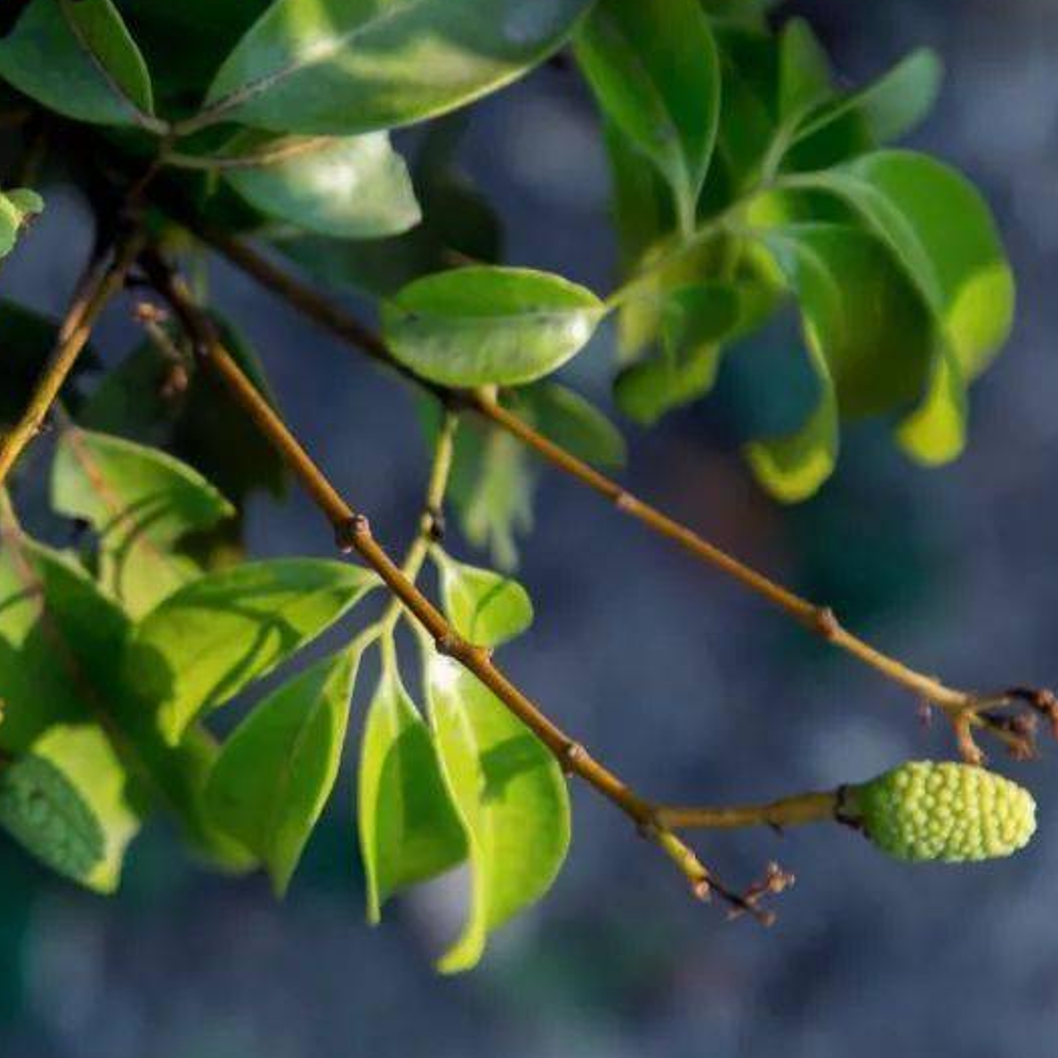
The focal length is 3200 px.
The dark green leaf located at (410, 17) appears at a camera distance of 47.9 cm.
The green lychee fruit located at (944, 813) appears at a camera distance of 46.2 cm.
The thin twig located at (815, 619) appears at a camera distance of 48.9 cm.
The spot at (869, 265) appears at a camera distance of 53.0 cm.
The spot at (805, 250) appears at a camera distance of 52.7 cm.
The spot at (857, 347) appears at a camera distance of 53.4 cm.
